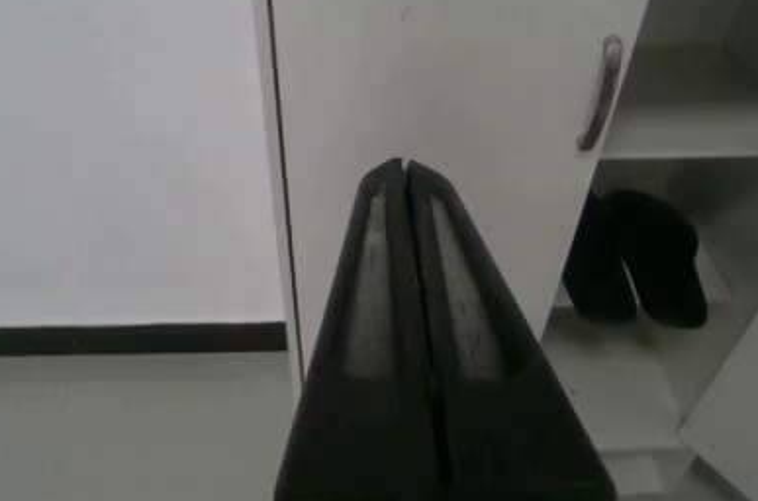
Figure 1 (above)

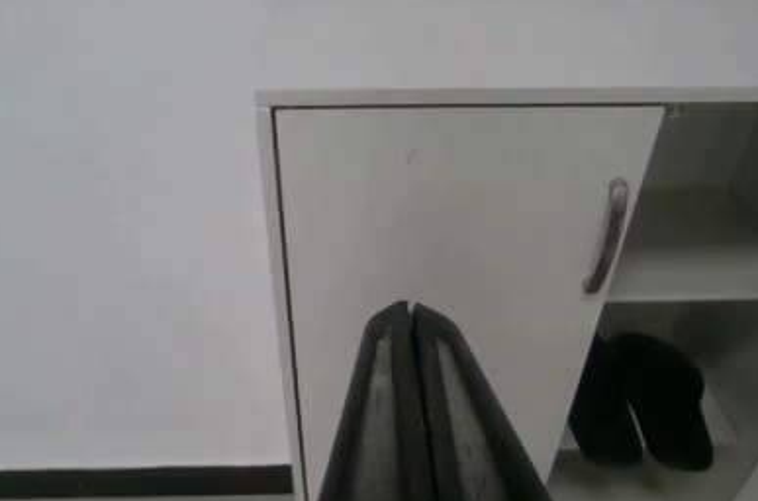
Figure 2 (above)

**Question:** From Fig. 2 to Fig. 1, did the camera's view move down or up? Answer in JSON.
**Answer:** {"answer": "down"}

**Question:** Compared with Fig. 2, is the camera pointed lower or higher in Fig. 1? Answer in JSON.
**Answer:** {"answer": "lower"}

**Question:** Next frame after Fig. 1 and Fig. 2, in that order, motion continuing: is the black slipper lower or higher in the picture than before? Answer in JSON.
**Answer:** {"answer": "lower"}

